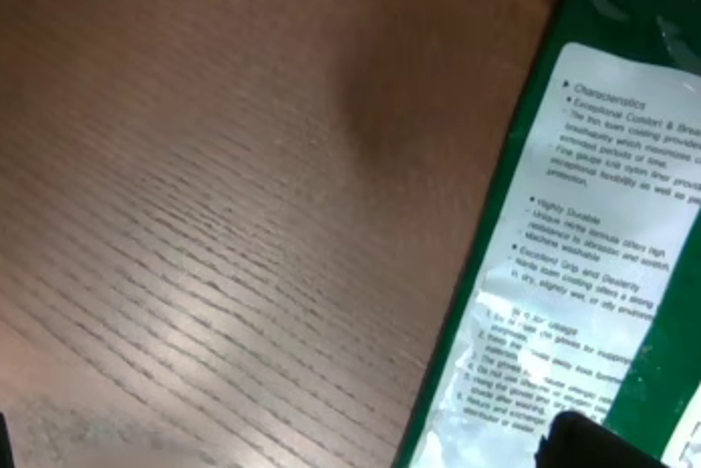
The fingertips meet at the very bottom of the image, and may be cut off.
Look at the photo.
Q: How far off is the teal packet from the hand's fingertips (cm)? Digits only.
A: 15.1
